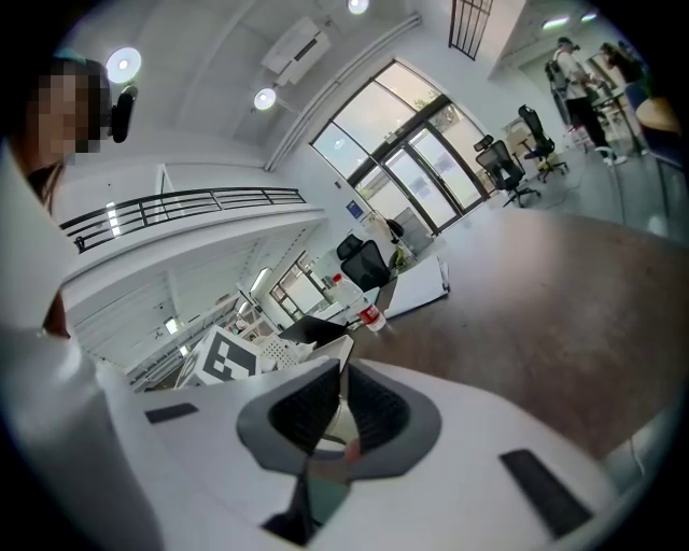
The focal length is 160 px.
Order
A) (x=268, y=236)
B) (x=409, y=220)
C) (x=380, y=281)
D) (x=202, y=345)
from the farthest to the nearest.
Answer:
1. (x=409, y=220)
2. (x=268, y=236)
3. (x=380, y=281)
4. (x=202, y=345)

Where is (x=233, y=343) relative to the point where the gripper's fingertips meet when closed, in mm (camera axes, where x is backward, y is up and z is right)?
(-32, -13, -108)

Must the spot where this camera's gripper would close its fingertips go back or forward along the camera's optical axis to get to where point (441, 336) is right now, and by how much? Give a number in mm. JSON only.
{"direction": "forward", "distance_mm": 185}

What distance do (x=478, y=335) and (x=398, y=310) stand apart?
27.8cm

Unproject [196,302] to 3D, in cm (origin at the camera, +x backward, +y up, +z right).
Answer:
(-278.2, -52.6, -328.3)

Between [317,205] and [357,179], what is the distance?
1.287 meters

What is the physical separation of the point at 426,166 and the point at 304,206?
305.6 centimetres

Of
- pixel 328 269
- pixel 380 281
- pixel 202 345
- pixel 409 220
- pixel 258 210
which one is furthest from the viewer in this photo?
pixel 328 269

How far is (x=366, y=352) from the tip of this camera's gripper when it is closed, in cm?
38.0

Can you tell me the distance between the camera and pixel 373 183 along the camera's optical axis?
370.5 centimetres

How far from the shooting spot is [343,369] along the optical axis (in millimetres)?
446

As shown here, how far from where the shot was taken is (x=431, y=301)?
420 millimetres

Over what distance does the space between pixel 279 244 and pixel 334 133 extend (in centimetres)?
336.8

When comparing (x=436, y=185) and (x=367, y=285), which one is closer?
(x=367, y=285)

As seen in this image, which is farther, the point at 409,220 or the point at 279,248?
the point at 279,248

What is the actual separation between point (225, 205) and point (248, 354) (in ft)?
11.132

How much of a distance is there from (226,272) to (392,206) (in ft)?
13.721

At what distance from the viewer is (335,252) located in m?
3.992

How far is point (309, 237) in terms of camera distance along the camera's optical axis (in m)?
4.615

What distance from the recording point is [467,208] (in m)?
3.120

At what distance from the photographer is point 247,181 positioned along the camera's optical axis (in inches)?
123.30

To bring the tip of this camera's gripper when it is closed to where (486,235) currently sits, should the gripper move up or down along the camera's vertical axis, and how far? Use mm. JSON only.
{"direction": "up", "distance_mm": 203}

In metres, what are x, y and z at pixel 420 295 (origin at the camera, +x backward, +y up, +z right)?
(-0.461, -0.050, 0.222)

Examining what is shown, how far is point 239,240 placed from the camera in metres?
2.218

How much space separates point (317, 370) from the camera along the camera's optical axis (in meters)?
0.090

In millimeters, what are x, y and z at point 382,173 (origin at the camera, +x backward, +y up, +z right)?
(-3536, 2593, 891)
